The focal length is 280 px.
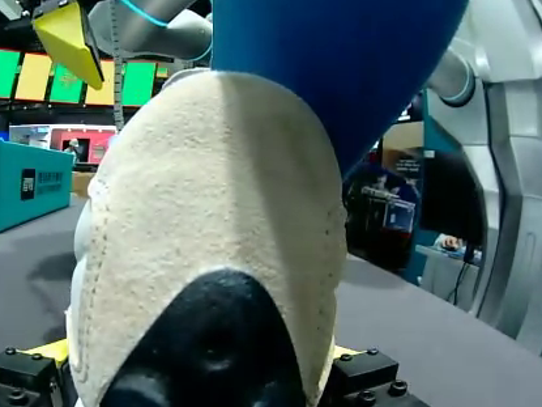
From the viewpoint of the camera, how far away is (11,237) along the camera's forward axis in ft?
0.819

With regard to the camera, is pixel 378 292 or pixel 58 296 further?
pixel 378 292

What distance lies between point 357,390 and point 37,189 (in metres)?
0.559

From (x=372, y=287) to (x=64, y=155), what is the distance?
2.191 ft

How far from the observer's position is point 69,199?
0.567 m

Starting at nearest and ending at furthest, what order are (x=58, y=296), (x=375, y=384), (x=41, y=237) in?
(x=375, y=384), (x=58, y=296), (x=41, y=237)

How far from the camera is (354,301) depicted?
10.57 inches

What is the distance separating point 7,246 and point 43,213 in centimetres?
24.1

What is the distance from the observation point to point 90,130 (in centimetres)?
397.4

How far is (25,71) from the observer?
10.715ft

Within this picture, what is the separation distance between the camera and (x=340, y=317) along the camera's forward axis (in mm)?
226

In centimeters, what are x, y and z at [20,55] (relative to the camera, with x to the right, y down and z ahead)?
(-440.6, -316.3, 307.4)

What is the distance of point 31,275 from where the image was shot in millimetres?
173

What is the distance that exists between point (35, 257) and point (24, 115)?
18.342 ft

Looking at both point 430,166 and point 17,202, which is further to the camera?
point 430,166

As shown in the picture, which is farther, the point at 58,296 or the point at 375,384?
the point at 58,296

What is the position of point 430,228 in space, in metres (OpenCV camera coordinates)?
(0.750, 0.084, 1.128)

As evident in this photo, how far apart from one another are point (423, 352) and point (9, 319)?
0.303 m

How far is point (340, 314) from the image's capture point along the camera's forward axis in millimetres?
233

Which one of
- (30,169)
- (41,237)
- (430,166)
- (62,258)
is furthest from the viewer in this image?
(430,166)

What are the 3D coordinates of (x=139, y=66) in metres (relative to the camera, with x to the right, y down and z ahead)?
(-2.221, -2.622, 4.230)

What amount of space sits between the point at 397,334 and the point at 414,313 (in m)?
0.071

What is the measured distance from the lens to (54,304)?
0.470 feet
